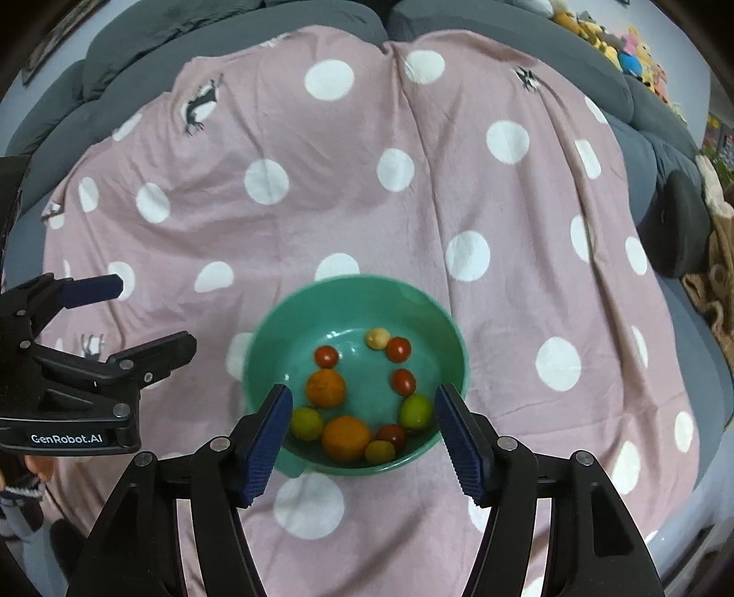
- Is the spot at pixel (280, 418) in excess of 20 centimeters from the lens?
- no
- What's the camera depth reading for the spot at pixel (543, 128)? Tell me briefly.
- It's 30 centimeters away.
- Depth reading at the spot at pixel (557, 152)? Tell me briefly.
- It's about 30 centimeters away.
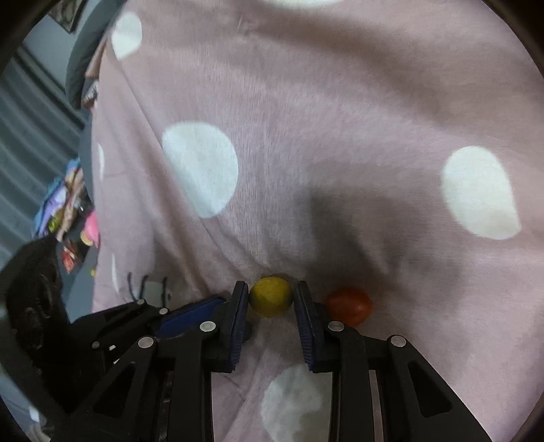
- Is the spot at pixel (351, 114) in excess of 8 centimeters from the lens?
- yes
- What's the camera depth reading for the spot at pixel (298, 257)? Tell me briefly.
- It's 13 centimeters away.
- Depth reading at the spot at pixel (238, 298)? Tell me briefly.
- It's about 10 centimeters away.
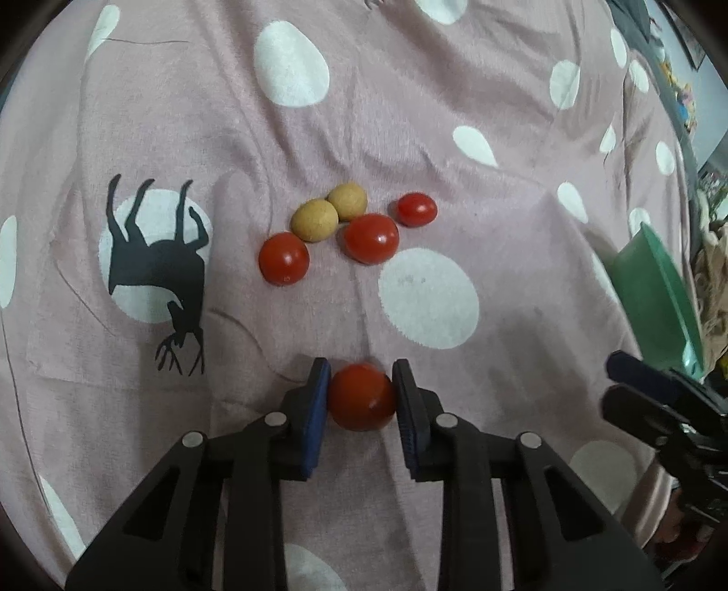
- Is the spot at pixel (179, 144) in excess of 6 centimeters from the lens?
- yes
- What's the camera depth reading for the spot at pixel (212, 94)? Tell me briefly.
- It's 11 centimeters away.
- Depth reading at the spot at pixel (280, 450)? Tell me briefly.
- It's about 7 centimeters away.
